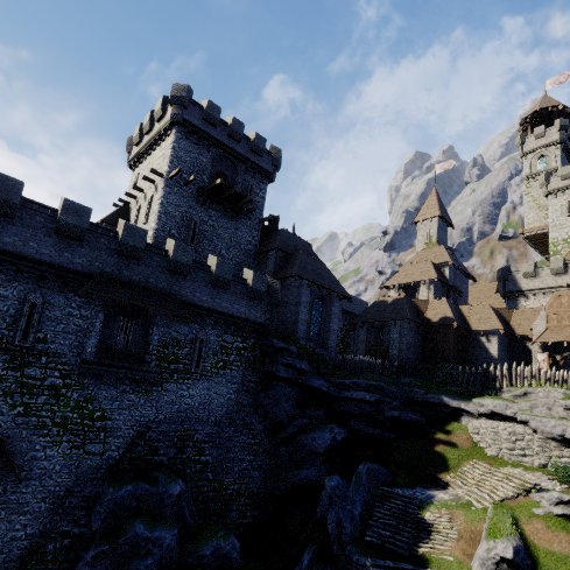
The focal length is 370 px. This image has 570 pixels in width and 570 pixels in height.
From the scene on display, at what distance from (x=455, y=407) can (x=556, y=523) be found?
10.7m

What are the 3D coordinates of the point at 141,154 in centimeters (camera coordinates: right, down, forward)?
(-1357, -1216, 3666)

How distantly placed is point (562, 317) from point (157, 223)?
34.2m

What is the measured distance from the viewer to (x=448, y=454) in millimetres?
24863

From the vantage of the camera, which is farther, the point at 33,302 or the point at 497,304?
the point at 497,304

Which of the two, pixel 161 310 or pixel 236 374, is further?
pixel 236 374

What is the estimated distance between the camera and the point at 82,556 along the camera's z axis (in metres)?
16.7

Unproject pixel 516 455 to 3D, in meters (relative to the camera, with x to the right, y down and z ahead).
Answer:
(15.10, 11.14, 23.25)

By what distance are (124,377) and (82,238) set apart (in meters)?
7.75

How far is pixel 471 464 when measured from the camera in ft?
77.8

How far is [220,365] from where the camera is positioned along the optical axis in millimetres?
24795

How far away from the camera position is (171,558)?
17089mm

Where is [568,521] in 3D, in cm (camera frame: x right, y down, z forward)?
(1298, 1087, 1607)

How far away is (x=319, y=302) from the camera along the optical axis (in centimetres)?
3217

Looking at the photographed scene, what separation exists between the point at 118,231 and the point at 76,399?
9314mm

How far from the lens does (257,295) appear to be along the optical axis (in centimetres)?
2674

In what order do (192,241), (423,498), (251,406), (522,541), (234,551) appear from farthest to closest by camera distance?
(192,241), (251,406), (423,498), (234,551), (522,541)

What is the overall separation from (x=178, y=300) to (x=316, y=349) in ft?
41.5

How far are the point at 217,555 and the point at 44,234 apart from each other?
60.5 feet

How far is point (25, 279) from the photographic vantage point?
18.4 meters

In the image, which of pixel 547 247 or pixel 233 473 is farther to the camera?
pixel 547 247

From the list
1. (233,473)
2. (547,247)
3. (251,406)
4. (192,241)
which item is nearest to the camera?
(233,473)

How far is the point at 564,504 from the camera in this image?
16.3 meters
